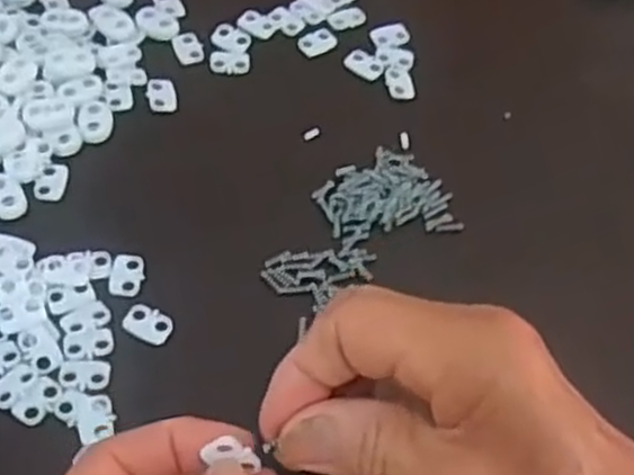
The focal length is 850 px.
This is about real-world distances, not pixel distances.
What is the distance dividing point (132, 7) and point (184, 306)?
0.563 ft

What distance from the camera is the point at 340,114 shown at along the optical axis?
0.404 meters

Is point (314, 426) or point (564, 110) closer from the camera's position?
point (314, 426)

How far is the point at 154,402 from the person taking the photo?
31.0 centimetres

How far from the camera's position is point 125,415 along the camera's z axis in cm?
30.5

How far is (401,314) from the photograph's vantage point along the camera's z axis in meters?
0.227

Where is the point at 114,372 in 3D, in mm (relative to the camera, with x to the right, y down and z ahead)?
(-76, 51, 314)

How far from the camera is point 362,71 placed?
422mm

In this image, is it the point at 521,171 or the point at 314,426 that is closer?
the point at 314,426

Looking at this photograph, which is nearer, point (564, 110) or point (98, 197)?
point (98, 197)

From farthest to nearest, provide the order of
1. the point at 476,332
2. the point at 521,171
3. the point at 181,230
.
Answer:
the point at 521,171, the point at 181,230, the point at 476,332

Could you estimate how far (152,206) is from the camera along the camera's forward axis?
1.191ft

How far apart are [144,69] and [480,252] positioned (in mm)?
178

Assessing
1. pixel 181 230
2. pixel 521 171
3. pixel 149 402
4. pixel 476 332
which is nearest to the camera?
pixel 476 332

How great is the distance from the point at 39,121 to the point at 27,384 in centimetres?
12.5

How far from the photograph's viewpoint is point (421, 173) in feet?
1.254

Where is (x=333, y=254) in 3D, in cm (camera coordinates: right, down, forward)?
(0.7, 0.7, 35.4)

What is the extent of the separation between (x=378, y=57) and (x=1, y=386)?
239 millimetres

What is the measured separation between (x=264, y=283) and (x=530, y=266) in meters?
0.122

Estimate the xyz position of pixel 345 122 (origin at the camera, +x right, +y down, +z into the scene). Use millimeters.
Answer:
(13, -53, 400)

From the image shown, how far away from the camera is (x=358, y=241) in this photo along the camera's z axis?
0.362 m

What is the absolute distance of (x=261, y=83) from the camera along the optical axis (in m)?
0.412

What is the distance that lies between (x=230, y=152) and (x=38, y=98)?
0.089 metres
